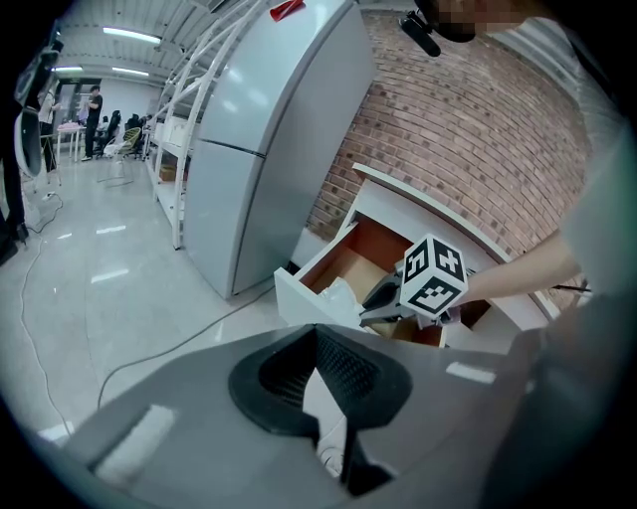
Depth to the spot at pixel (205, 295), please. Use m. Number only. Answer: 0.678
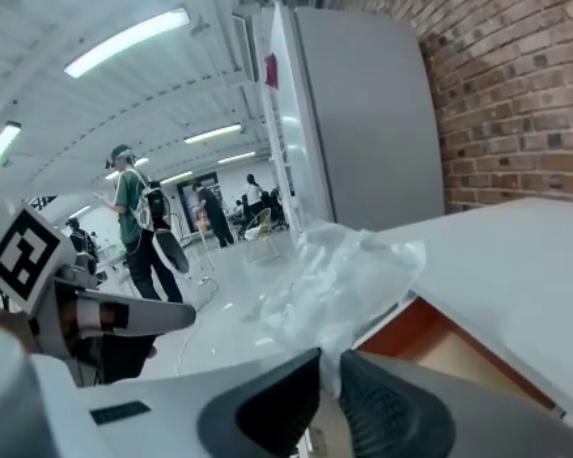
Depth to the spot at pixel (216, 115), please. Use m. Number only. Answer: 4.000
